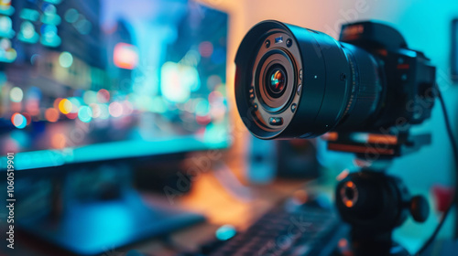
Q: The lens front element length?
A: 2.3 centimetres
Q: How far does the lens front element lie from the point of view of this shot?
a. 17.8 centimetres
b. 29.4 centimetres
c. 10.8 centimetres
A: b
